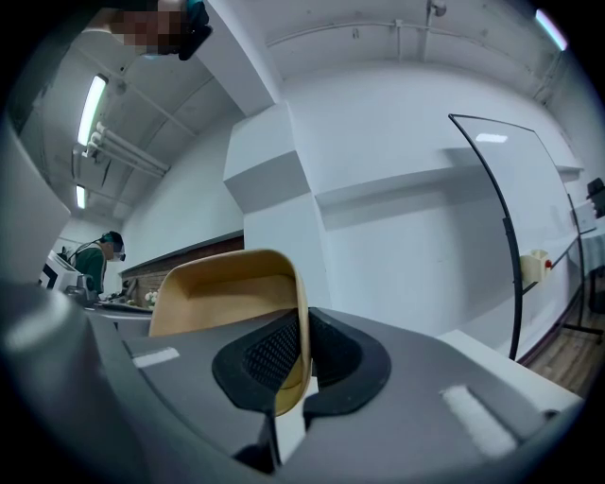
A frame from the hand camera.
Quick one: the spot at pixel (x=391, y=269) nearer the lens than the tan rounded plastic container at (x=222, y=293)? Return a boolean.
False
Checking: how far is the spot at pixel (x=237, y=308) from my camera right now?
Around 14.1 centimeters.
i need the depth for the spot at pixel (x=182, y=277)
14.3 centimeters or so.
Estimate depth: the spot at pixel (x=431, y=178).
It's 58.4 centimeters away.
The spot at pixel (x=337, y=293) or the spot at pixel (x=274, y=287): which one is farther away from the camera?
The spot at pixel (x=337, y=293) is further.
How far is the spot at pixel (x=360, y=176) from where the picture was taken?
62.4 centimeters.
